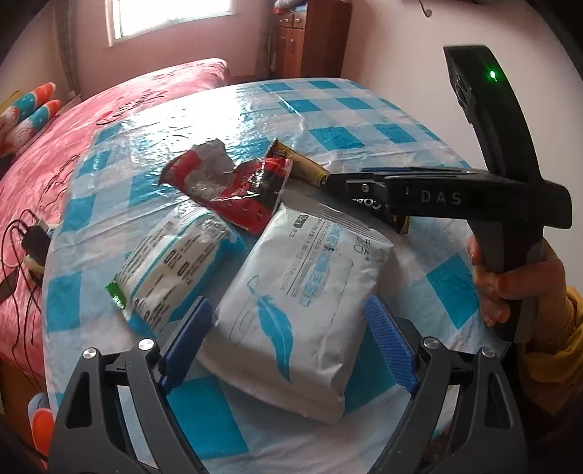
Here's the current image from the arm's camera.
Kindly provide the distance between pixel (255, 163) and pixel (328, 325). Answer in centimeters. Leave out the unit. 14.5
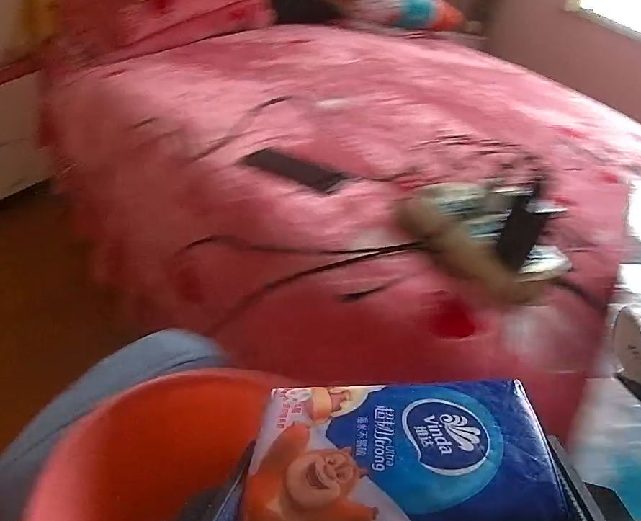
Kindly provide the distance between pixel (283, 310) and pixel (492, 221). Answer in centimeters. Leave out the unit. 23.2
